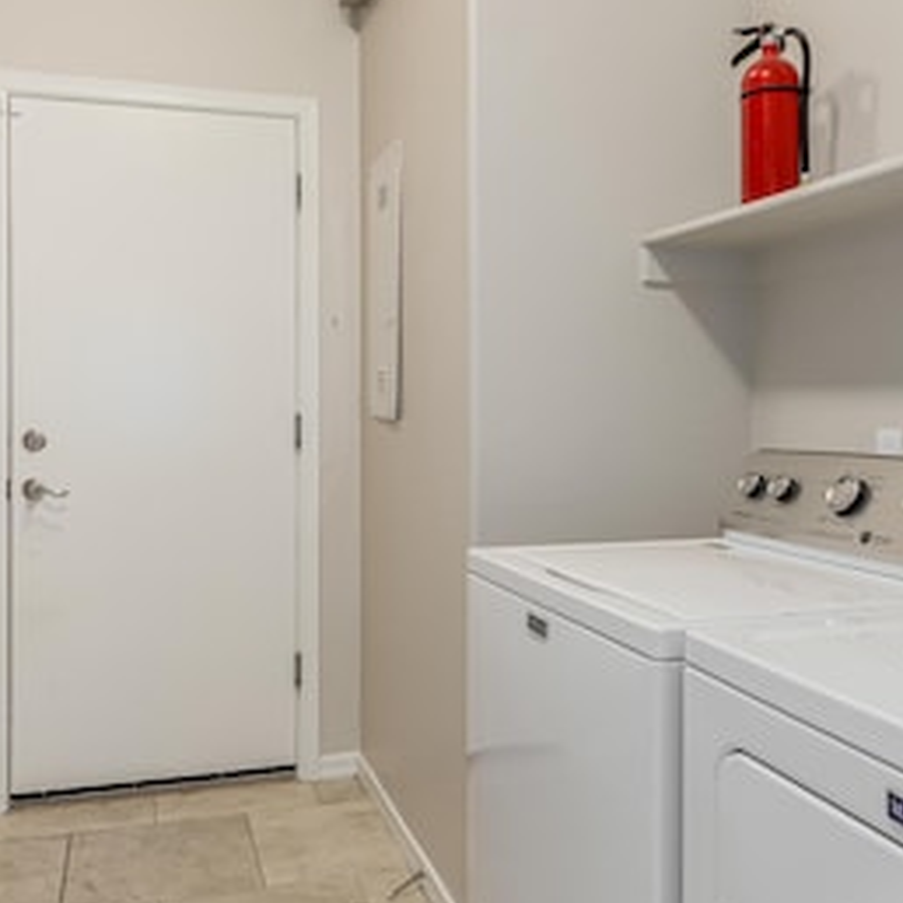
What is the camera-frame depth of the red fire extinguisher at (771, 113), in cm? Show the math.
Edges: (768, 22), (779, 194)
True size across the line of sight ≈ 31.8 cm
Size in pixels = sqrt((779 - 768)^2 + (194 - 22)^2) = 172 px
Focal length ≈ 990 px
Depth = focal length * true size / size in pixels = 990 * 31.8 / 172 = 183.0 cm
